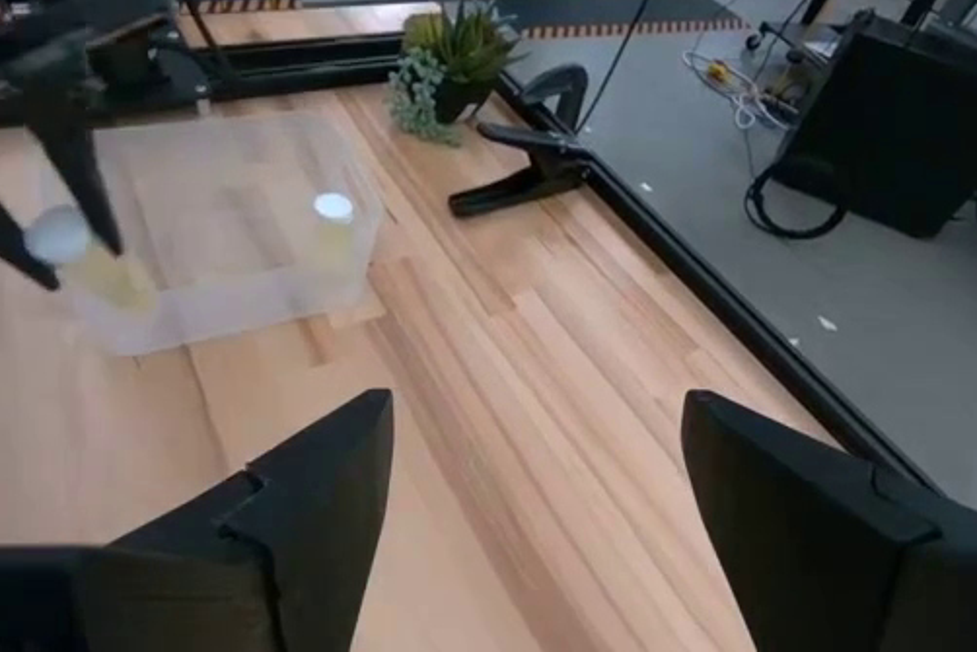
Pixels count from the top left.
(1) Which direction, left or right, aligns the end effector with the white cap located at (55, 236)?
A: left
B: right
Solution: A: left
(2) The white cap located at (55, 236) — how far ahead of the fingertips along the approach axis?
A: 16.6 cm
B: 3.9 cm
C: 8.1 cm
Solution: A: 16.6 cm
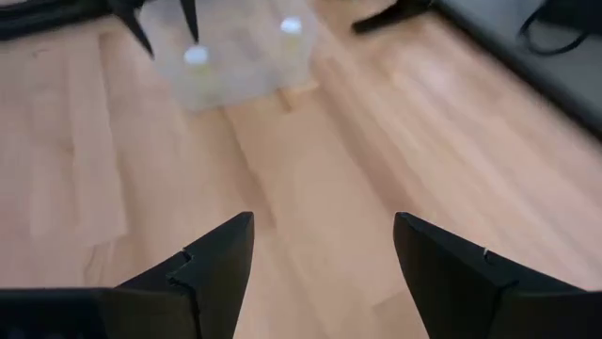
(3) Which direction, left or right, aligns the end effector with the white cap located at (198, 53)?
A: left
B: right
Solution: A: left
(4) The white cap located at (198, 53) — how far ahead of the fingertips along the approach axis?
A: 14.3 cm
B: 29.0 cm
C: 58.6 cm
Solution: B: 29.0 cm
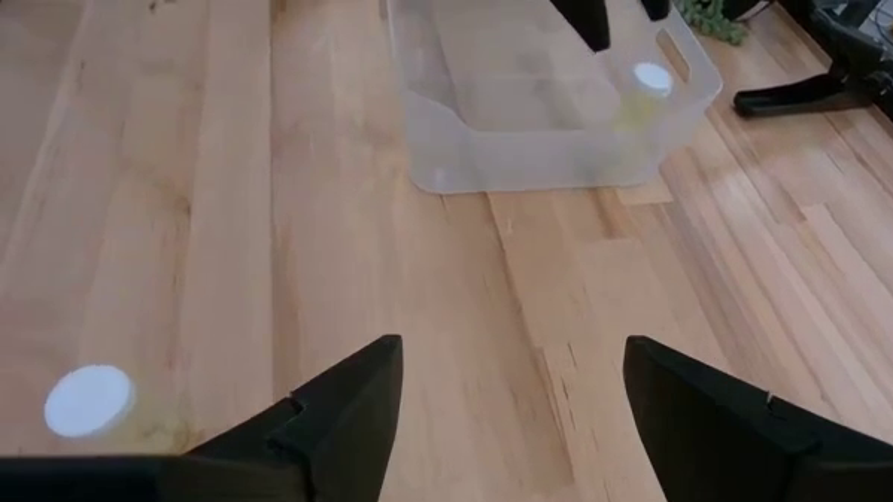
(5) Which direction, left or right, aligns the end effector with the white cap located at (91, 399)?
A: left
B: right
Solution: A: left
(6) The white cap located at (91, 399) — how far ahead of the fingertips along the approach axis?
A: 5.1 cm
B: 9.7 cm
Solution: A: 5.1 cm
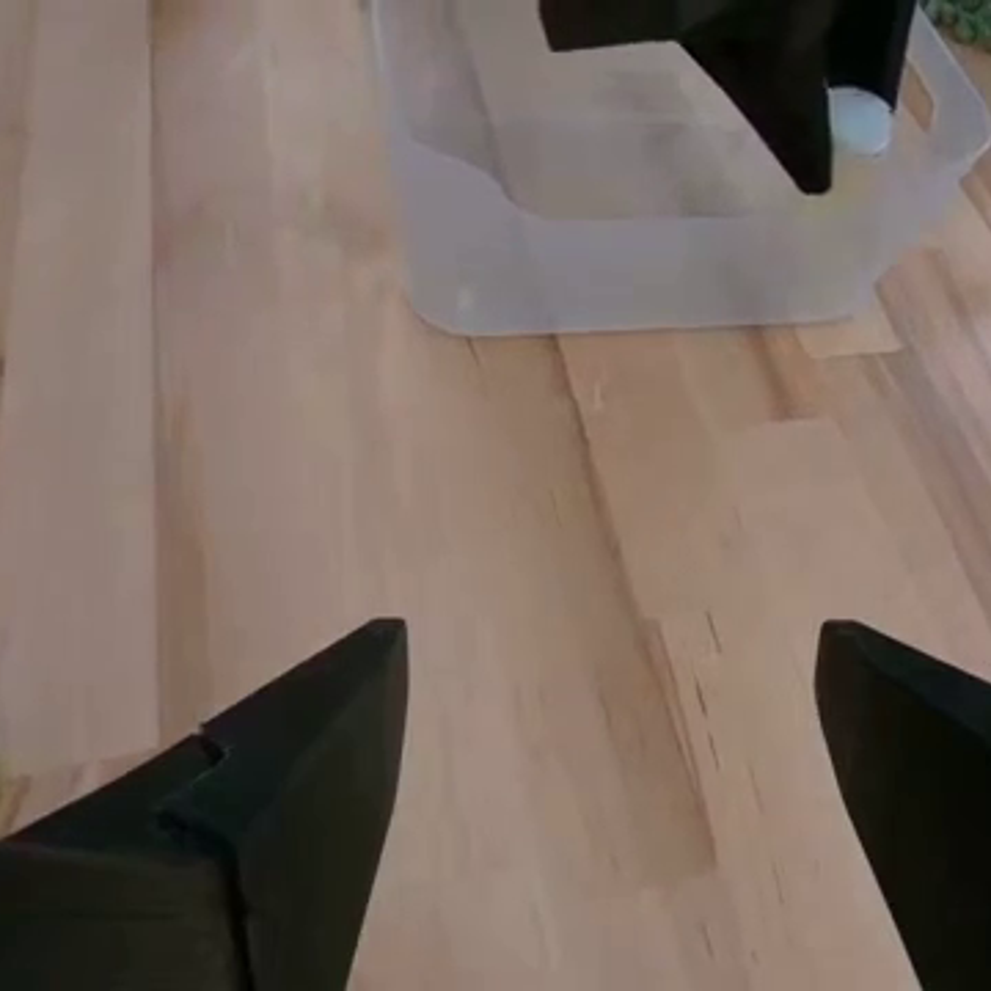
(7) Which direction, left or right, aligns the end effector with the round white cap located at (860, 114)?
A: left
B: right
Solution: B: right
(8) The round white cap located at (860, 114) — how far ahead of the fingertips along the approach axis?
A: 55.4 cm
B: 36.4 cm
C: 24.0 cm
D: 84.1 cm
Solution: C: 24.0 cm
